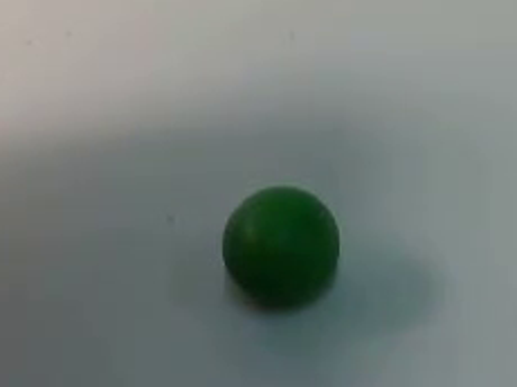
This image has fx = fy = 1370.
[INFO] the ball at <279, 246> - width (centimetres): 4.3
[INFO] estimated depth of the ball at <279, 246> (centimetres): 50.0
